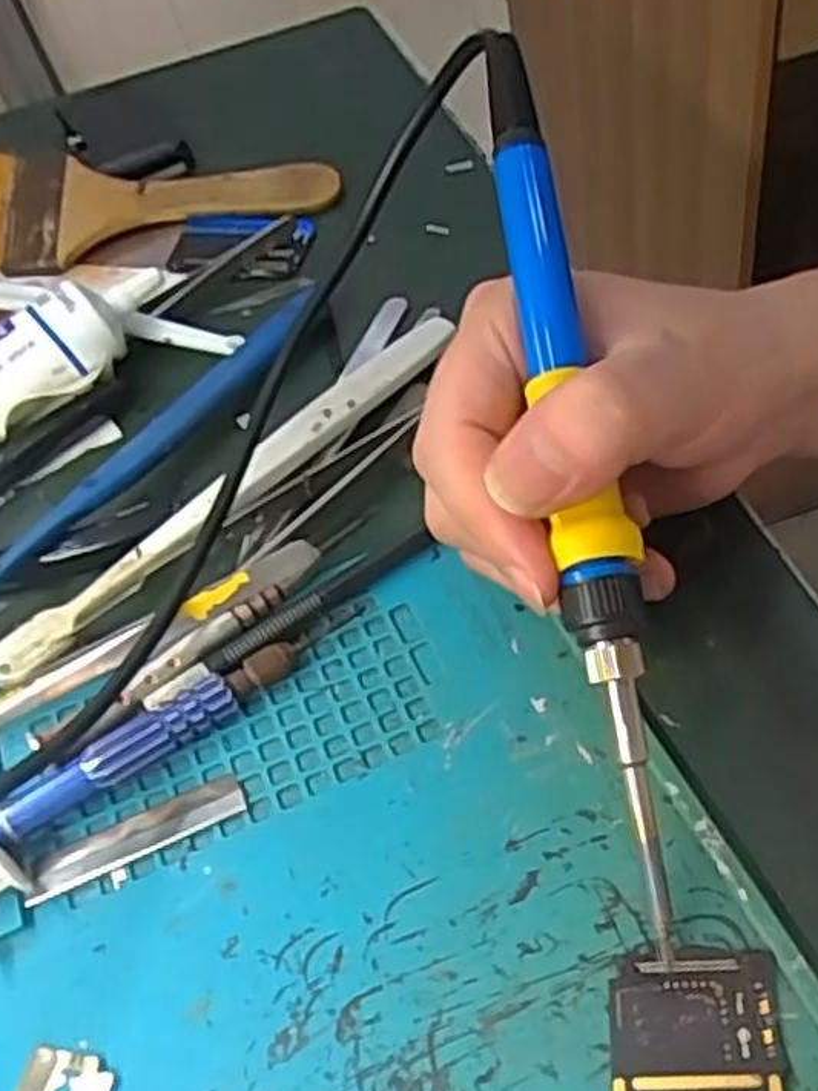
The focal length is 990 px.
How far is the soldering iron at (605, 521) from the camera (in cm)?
22.5
